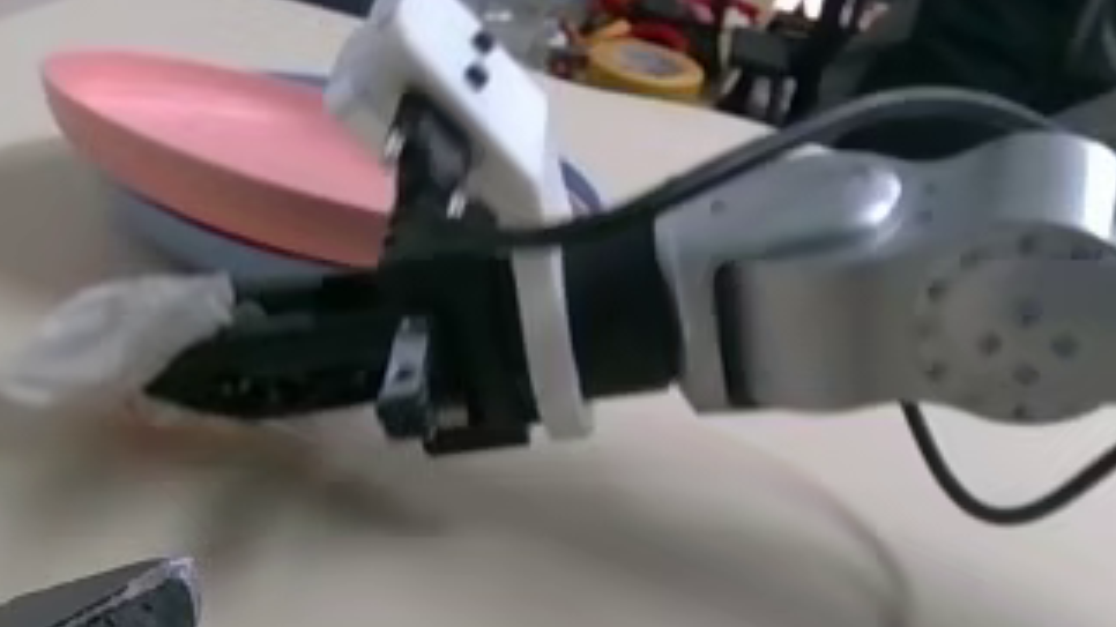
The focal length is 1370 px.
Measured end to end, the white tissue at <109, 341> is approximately 5.5 cm.
